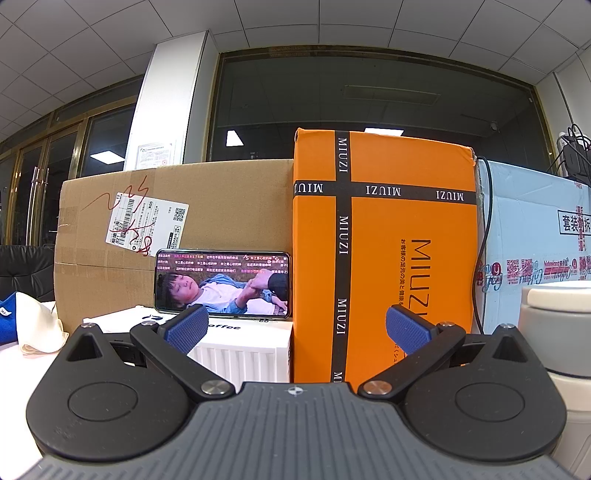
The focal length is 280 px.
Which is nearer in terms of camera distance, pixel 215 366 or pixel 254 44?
pixel 215 366

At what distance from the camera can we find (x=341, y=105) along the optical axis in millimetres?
2859

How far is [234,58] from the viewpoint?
2.039 meters

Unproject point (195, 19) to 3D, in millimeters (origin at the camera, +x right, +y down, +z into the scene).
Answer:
(-781, -1711, 1513)

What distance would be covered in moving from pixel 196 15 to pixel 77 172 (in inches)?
74.02

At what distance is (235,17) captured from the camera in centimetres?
156.2

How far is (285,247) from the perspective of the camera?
32.5cm

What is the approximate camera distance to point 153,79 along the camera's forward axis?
1.657m

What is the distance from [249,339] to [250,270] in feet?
0.311

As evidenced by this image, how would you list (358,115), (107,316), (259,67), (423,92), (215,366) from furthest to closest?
(358,115)
(423,92)
(259,67)
(107,316)
(215,366)

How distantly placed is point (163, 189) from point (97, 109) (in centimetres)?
290.7

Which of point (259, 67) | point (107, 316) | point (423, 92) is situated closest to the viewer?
point (107, 316)

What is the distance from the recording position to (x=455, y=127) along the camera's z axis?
295.6cm

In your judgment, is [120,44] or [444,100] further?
[444,100]

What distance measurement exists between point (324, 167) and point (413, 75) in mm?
2697

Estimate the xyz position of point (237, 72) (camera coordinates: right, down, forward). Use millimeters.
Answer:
(-560, -1596, 2230)

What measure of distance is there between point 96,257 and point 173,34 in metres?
2.268

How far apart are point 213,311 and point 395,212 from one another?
0.724 ft

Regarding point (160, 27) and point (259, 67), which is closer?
point (160, 27)

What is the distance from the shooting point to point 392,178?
0.262 m

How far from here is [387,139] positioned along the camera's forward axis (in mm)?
262

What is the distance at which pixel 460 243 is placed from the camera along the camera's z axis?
26.3 cm

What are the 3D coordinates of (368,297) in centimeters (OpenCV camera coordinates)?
(7.0, 5.4, 26.0)
